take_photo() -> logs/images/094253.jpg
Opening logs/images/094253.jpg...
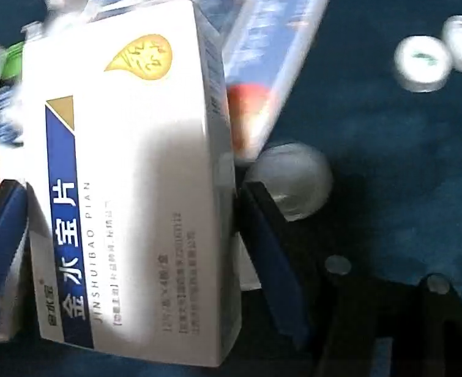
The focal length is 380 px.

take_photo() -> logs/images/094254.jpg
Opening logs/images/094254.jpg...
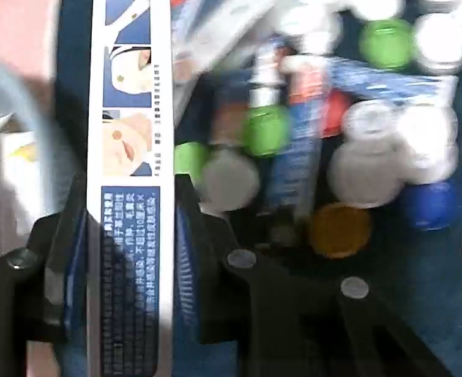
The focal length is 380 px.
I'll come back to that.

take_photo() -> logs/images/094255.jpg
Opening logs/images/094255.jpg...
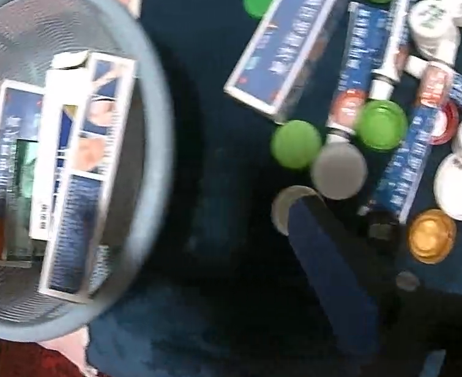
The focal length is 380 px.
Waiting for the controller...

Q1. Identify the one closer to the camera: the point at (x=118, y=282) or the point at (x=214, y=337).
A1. The point at (x=118, y=282).

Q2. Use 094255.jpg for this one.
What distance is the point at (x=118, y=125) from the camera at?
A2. 17.3 centimetres.

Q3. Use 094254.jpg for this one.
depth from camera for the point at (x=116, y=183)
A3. 10.1 centimetres.

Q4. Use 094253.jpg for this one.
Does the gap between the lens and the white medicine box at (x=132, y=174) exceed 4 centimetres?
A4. Yes.

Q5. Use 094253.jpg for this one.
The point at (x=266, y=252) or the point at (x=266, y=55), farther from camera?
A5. The point at (x=266, y=55).

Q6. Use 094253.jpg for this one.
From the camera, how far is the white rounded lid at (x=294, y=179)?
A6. 18.0 centimetres.

